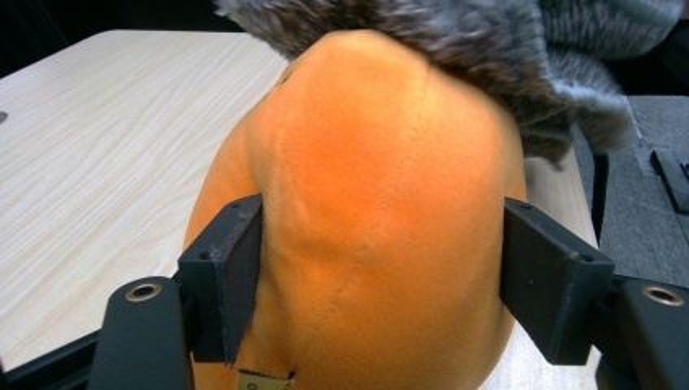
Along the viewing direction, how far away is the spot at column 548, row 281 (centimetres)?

7.2 centimetres.

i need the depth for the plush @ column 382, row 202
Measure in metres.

0.072 metres.

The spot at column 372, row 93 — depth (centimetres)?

7.5 centimetres.

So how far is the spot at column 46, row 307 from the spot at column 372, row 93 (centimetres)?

21.2 centimetres.

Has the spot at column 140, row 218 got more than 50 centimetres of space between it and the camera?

No.

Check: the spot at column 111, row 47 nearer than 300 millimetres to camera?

No.

